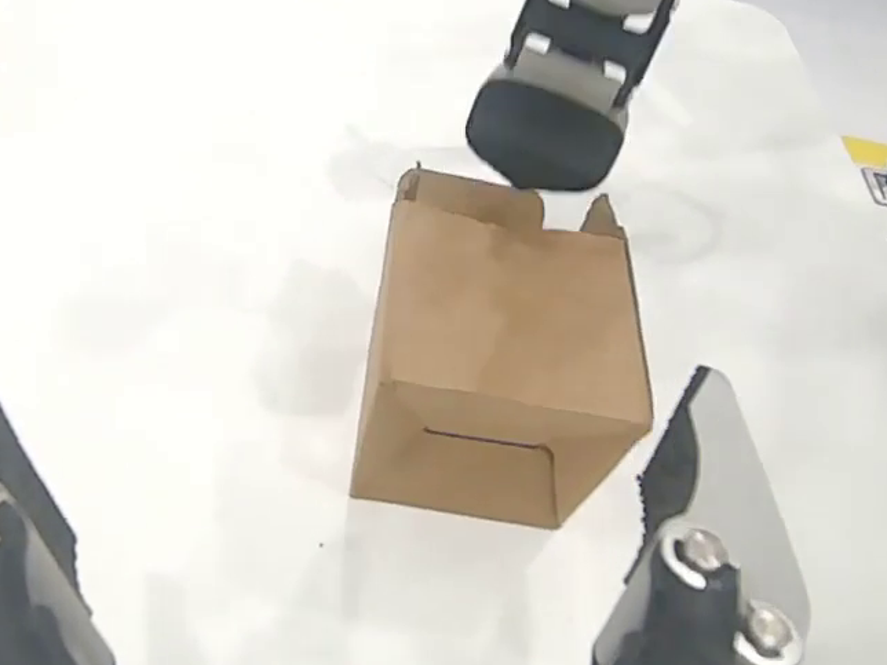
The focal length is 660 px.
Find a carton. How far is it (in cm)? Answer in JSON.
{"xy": [499, 349], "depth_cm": 19.5}
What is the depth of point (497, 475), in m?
0.222
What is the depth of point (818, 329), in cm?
33.0
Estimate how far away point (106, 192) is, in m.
0.337
